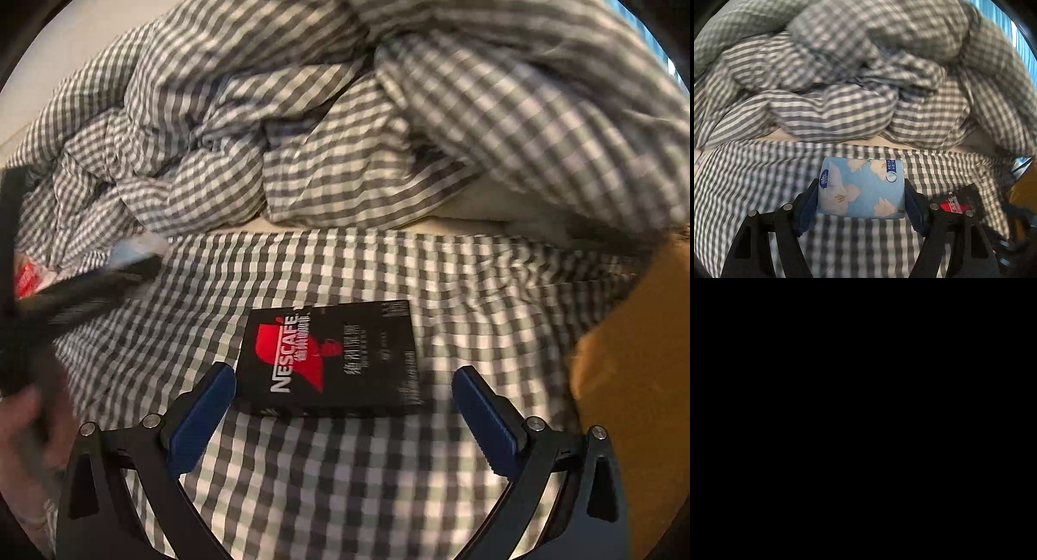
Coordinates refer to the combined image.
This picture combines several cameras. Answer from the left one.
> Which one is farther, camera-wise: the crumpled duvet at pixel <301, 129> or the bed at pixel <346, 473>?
crumpled duvet
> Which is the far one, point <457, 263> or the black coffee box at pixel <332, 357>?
point <457, 263>
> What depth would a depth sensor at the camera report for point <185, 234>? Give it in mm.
294
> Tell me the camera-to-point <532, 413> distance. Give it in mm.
132
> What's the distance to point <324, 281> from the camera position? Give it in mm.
229
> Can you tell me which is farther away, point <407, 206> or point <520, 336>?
point <407, 206>
